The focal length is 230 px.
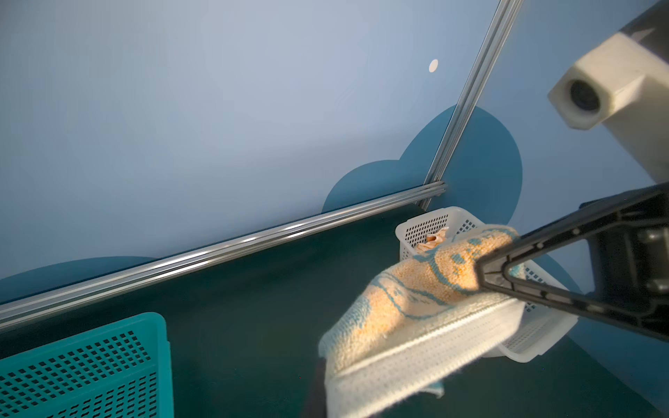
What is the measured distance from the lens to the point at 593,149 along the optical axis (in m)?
0.464

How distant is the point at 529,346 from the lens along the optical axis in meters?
0.403

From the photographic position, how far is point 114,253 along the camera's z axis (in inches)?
18.24

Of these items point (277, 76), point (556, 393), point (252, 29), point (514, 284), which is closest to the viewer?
point (514, 284)

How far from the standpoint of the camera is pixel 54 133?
0.316 meters

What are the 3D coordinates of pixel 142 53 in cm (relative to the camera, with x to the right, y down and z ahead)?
(-25.0, -20.3, 30.9)

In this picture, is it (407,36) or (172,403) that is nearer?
(172,403)

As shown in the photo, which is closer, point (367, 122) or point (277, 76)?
point (277, 76)

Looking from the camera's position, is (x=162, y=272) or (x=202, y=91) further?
(x=162, y=272)

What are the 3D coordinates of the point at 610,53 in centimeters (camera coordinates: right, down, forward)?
(13.9, -7.7, 11.7)

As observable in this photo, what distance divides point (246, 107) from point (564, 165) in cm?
66.7

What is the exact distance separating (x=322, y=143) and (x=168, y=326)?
462 millimetres

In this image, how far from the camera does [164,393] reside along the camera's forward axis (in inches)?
11.84

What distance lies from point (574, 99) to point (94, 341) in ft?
1.919

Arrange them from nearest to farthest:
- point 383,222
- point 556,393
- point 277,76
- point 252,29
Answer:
point 252,29
point 277,76
point 556,393
point 383,222

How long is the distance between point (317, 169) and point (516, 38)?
52.3cm

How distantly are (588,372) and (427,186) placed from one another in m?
0.526

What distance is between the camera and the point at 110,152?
0.360 m

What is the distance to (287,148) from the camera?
1.632 feet

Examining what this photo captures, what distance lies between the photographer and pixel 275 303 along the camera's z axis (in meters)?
0.504

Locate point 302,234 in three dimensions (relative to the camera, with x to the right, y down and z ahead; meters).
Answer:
(-0.073, 0.041, 0.599)

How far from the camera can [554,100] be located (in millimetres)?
148

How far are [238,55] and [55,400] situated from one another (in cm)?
56.5
